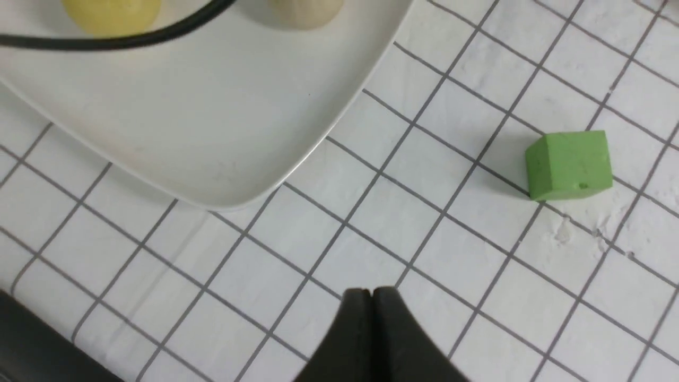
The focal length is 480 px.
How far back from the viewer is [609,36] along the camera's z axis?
0.333 m

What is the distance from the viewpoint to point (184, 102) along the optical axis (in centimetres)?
31.2

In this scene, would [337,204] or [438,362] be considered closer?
[438,362]

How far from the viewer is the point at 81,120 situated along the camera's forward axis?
1.010ft

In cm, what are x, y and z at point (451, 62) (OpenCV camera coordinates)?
(6.9, -9.3, 32.8)

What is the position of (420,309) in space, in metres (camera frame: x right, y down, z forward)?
(0.043, 0.067, 0.294)

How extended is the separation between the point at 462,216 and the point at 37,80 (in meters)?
0.287

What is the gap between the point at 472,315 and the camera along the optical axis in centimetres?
29.4

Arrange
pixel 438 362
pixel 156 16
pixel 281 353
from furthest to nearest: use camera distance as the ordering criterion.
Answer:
pixel 156 16, pixel 281 353, pixel 438 362

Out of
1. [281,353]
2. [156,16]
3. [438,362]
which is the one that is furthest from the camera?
[156,16]

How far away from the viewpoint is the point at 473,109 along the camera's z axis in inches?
12.63

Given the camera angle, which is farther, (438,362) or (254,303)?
(254,303)

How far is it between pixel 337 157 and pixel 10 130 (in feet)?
0.703

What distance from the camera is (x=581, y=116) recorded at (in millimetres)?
320

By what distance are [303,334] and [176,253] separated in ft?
0.306

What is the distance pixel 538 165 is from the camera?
0.962 feet

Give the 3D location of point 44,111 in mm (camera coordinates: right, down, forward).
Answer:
(-188, -55, 298)

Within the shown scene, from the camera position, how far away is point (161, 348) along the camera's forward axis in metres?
0.288

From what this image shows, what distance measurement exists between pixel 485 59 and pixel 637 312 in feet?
0.614

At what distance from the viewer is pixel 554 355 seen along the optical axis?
0.289 m

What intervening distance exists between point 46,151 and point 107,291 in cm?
10.1

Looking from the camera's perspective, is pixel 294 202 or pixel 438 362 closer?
pixel 438 362

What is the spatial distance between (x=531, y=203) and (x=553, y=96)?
0.076m
